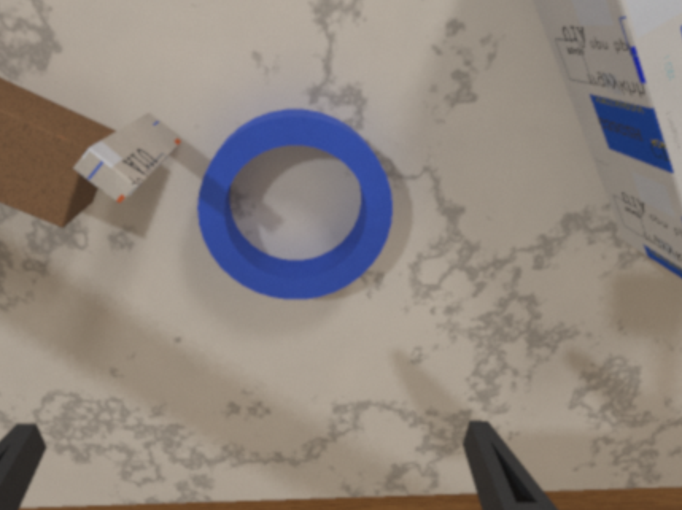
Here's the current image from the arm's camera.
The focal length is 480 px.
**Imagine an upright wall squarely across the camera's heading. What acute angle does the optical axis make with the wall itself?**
Approx. 26°.

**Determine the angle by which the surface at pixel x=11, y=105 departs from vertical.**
Approx. 1°.

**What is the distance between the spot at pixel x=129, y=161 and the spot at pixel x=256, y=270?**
Approx. 98 millimetres.

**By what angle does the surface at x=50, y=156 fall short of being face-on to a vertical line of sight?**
Approx. 0°.

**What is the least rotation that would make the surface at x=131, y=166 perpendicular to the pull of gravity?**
Approx. 90°.

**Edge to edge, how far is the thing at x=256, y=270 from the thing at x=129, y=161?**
Approx. 19 millimetres.

